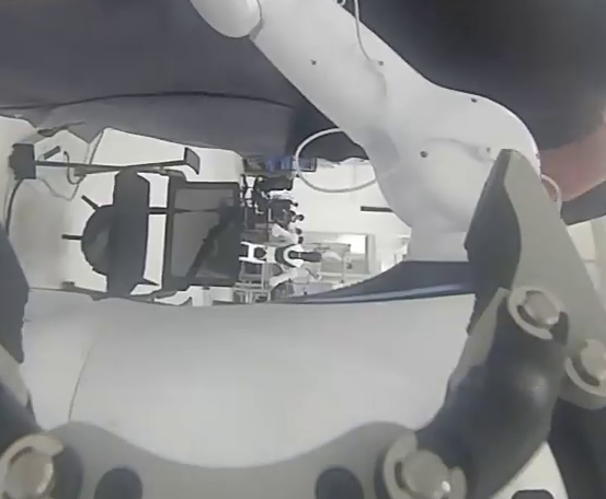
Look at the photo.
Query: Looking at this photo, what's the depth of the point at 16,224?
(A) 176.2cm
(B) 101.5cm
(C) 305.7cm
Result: A
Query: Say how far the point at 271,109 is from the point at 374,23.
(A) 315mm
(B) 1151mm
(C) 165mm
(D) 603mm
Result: C
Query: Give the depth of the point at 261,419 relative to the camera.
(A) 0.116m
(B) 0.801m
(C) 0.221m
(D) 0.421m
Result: D
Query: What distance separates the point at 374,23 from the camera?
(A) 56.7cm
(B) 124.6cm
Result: A
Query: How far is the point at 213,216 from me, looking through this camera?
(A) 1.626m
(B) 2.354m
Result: B
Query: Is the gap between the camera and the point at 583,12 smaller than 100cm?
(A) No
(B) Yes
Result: B
